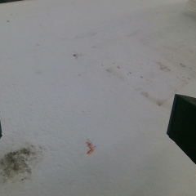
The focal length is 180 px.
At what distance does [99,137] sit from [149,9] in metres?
0.405

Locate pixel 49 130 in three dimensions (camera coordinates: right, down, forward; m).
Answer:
(-0.041, 0.027, 0.144)

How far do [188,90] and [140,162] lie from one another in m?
0.121

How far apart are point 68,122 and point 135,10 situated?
14.66 inches

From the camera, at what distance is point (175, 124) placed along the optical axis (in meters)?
0.104

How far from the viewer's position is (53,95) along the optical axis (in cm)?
17.5

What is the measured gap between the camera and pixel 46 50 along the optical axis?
238mm

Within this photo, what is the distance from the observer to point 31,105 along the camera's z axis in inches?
6.27

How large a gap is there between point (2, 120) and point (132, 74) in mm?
156

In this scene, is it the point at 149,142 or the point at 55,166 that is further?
the point at 149,142

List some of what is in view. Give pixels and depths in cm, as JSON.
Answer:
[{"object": "small orange scrap", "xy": [90, 147], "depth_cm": 14.0}]

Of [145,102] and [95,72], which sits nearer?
[145,102]

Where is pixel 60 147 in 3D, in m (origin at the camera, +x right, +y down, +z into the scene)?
(-0.029, 0.038, 0.134)

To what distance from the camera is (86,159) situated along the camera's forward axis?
13.2 cm

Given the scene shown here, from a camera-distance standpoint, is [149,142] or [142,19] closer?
[149,142]

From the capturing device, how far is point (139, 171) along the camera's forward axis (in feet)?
0.438

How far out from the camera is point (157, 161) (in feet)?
0.470

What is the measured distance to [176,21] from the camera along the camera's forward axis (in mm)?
406
